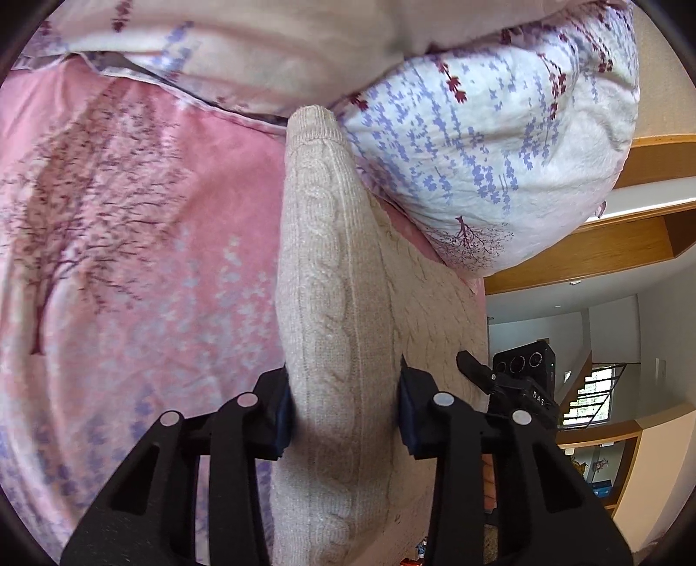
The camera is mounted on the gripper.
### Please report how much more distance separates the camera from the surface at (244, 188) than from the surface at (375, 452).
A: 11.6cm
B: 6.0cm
B

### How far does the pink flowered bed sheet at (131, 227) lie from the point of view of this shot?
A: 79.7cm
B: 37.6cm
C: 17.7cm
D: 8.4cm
D

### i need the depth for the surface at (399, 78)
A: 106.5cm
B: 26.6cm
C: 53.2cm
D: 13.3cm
D

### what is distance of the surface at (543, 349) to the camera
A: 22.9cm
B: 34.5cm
A

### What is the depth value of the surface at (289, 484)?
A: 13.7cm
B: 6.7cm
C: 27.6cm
B

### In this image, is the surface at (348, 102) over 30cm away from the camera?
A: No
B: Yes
A

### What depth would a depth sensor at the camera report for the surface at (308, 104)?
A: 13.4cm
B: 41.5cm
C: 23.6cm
A

